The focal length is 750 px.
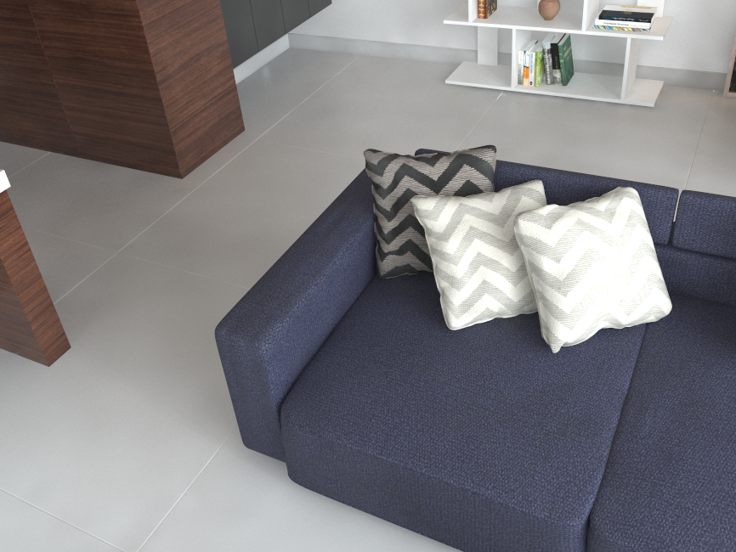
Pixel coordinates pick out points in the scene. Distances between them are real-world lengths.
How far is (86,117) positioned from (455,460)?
2811 millimetres

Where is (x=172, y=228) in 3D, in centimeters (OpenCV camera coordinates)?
(-88, -22, 335)

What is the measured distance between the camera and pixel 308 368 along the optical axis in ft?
7.05

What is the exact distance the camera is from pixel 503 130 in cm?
381

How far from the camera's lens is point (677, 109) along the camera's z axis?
383cm

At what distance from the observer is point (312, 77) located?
457 centimetres

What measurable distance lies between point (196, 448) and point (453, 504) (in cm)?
88

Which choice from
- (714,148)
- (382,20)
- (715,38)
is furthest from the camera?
(382,20)

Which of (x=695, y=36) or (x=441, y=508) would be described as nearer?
(x=441, y=508)

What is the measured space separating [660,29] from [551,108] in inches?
25.5

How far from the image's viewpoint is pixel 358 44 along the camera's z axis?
4769 millimetres

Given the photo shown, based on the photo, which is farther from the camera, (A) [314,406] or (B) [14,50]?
(B) [14,50]

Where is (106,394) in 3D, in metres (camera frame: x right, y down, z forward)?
(-0.88, 0.40, 2.56)

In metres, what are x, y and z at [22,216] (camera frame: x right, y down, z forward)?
(-1.65, -0.29, 3.54)

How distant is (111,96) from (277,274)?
6.32ft

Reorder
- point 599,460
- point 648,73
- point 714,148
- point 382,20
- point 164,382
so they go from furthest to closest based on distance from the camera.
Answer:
1. point 382,20
2. point 648,73
3. point 714,148
4. point 164,382
5. point 599,460

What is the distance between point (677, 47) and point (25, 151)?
358 cm

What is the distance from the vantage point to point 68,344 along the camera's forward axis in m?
2.75

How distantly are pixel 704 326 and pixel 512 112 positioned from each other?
2.09 m

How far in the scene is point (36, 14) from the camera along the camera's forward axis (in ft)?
11.4

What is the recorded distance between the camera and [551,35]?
4064 millimetres

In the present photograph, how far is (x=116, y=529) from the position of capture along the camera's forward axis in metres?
2.14

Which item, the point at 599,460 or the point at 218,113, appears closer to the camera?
the point at 599,460
